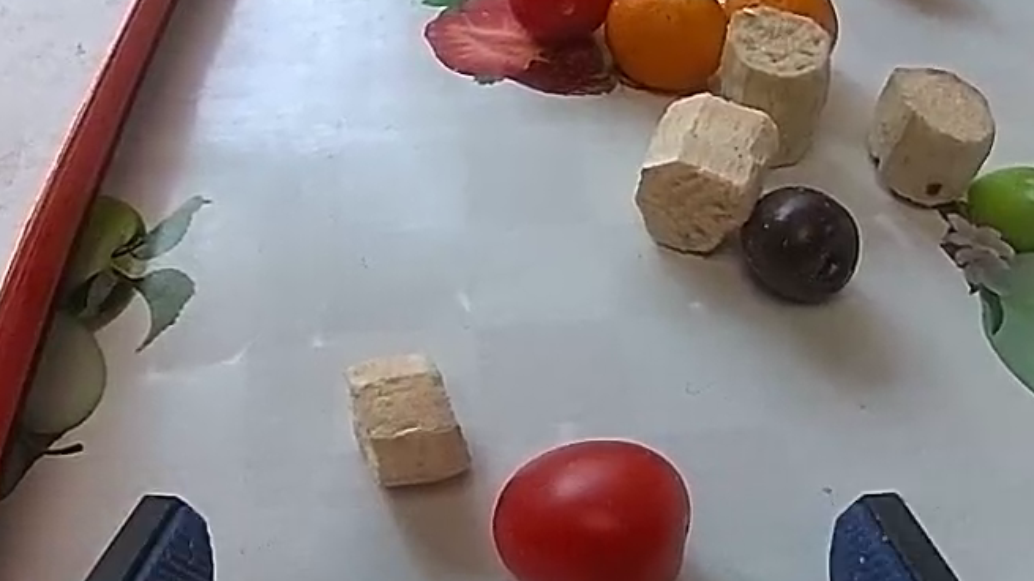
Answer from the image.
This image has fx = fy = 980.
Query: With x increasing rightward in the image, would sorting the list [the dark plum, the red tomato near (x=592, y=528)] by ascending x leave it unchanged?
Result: No
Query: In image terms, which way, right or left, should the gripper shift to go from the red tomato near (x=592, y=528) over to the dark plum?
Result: Right
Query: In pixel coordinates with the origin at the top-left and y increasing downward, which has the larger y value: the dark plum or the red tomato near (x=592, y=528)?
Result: The red tomato
